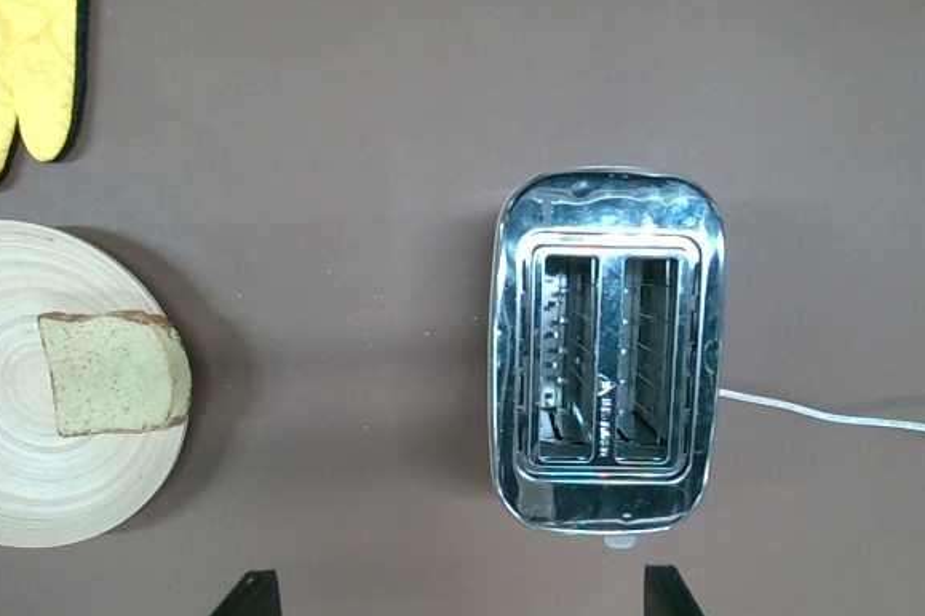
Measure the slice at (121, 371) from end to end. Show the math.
Actual size: about 12.8 cm
Endpoints: (51, 375), (189, 368)
Apparent size = sqrt((189 - 51)^2 + (375 - 368)^2) = 138 px
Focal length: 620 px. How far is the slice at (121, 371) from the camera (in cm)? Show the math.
Depth = focal length * actual size / apparent size = 620 * 12.8 / 138 = 57.5 cm
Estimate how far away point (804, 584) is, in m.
0.616
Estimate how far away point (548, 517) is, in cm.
43.1
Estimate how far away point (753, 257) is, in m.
0.577
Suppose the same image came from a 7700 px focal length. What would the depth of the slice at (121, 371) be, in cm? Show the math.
Depth = focal length * actual size / apparent size = 7700 * 12.8 / 138 = 714.2 cm
